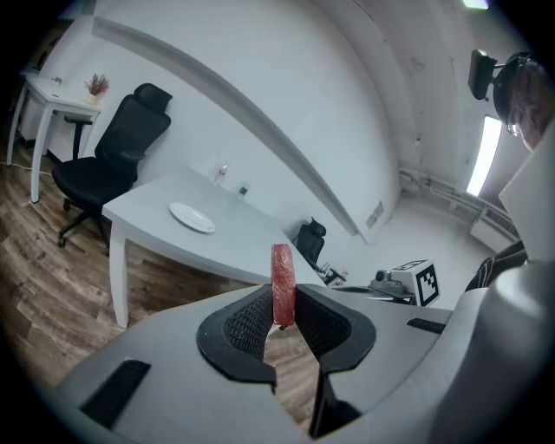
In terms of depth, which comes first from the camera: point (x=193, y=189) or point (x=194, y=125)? Point (x=193, y=189).
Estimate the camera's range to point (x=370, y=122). Approximately 1327 millimetres.
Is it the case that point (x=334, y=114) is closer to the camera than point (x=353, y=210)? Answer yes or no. Yes.
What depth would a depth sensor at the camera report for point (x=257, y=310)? Approximately 79 millimetres.
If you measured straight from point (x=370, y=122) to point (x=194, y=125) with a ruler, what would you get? Approximately 2086 millimetres.
